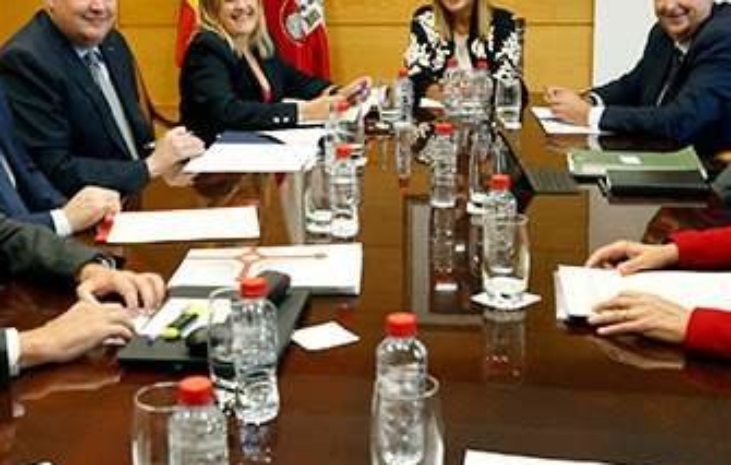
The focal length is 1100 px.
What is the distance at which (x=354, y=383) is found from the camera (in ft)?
5.12

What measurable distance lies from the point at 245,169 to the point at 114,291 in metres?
1.19

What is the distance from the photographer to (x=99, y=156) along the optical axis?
3.56 meters

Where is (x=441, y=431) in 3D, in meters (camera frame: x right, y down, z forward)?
(0.09, 0.24, 1.34)

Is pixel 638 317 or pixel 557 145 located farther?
pixel 557 145

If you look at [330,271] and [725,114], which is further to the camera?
[725,114]

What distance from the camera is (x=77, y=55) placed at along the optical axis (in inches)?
138

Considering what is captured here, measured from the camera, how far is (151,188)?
9.53ft

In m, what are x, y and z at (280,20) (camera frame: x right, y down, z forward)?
(-0.42, -1.05, 5.40)

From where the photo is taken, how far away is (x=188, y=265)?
212 centimetres

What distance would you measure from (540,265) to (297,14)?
3.51 m

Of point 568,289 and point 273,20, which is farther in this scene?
point 273,20

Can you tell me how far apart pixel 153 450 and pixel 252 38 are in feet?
10.9

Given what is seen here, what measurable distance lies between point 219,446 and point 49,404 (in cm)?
43

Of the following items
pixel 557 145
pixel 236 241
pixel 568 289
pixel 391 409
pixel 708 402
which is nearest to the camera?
pixel 391 409

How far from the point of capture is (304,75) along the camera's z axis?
468cm

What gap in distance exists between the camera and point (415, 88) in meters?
4.71

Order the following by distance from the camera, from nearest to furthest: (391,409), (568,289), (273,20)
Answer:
(391,409)
(568,289)
(273,20)

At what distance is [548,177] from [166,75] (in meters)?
3.37

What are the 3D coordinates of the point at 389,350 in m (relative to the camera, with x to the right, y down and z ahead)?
(0.03, 0.16, 1.49)

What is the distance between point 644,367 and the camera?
1.62 metres

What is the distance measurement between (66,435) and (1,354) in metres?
0.23

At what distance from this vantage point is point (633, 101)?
450 centimetres
